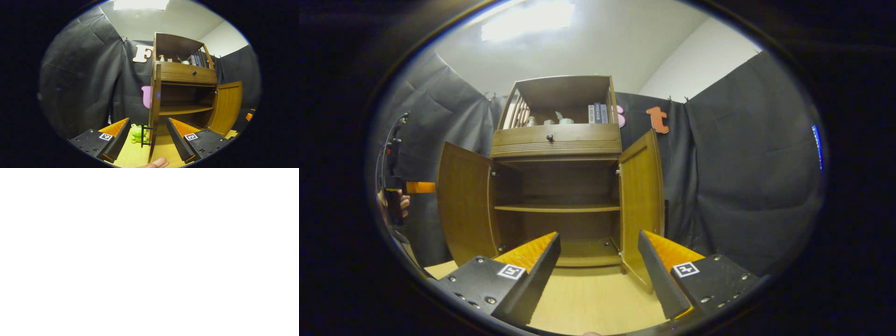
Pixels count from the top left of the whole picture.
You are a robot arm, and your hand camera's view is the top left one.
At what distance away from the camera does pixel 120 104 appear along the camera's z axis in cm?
69.6

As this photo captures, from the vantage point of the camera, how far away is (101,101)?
0.46 metres

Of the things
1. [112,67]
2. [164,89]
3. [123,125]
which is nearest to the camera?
[123,125]

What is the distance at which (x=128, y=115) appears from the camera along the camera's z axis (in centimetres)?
74.2

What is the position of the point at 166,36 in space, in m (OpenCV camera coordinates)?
(0.168, -0.538, 0.561)

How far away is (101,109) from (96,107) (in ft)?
0.14

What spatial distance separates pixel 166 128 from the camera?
63.8 centimetres

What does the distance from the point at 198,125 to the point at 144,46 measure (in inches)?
50.03

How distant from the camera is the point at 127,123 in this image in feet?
0.41

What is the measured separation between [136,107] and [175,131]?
715mm

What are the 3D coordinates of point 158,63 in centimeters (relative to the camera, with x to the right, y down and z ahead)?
(5.8, -15.2, 44.1)

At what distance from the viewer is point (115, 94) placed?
26.26 inches

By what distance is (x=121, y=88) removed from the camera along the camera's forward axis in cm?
74.8

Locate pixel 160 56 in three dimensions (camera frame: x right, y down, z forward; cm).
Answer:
(11.0, -32.7, 68.6)

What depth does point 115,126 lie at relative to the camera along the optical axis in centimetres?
10.0

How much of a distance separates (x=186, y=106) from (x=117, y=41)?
110.6 centimetres

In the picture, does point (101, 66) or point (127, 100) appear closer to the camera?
point (101, 66)

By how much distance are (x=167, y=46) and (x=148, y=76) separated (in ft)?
1.47

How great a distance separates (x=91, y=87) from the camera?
397 mm

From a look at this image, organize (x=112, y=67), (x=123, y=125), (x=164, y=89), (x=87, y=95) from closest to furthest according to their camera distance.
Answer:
(x=123, y=125) → (x=87, y=95) → (x=112, y=67) → (x=164, y=89)

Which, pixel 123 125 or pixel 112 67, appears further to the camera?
pixel 112 67

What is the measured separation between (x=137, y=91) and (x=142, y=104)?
168 millimetres
